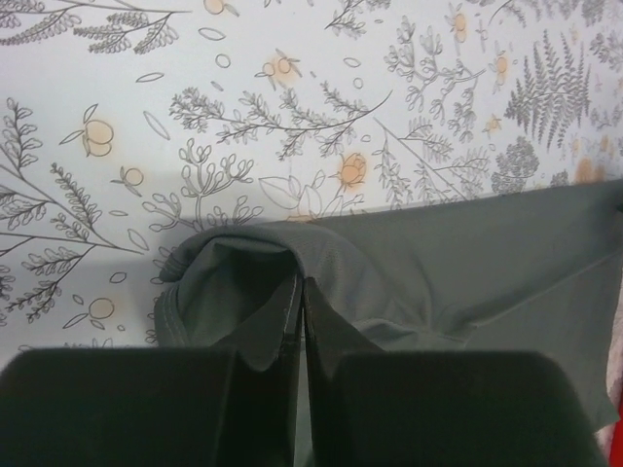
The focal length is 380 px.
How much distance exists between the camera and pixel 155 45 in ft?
0.491

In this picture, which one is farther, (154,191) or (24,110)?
(154,191)

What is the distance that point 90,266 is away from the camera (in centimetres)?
14.8

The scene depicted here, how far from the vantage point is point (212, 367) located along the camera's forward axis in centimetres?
3.2

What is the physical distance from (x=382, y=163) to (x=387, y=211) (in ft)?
0.097

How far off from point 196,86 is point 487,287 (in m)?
0.268

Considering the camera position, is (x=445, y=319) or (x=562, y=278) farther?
(x=562, y=278)

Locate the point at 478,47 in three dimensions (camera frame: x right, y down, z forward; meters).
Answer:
(0.123, -0.134, 0.266)

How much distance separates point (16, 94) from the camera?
12.8cm

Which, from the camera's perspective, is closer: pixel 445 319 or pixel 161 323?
pixel 161 323

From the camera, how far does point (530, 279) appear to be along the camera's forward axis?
0.349 metres

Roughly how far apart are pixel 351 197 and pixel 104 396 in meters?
0.196

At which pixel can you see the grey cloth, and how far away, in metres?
[438, 264], 0.272 metres

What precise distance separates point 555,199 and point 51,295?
1.316 ft

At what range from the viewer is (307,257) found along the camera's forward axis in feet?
0.587

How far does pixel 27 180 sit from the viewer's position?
0.437ft

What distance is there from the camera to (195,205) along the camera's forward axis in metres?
0.168

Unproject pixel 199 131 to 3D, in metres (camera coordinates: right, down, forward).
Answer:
(-0.045, -0.045, 0.165)
